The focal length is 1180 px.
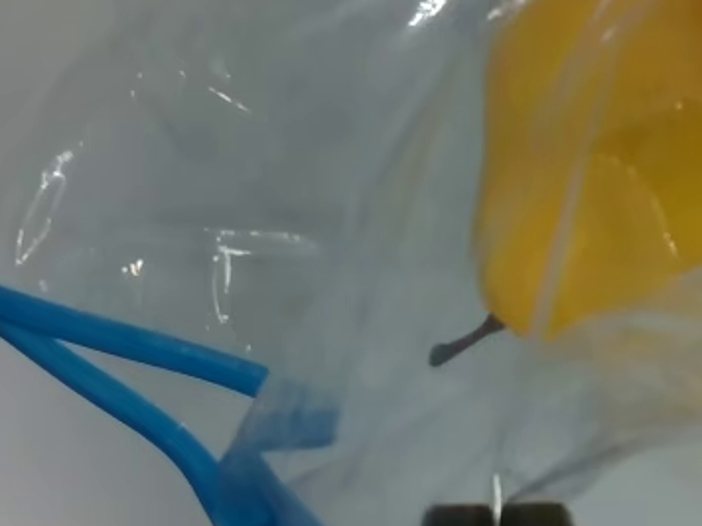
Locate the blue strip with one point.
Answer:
[253, 487]

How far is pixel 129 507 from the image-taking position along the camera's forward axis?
0.348 m

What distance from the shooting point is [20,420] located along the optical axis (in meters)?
0.390

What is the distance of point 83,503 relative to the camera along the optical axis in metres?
0.363

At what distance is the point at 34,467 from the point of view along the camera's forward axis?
1.255 feet

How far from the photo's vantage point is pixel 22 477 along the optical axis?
1.267ft
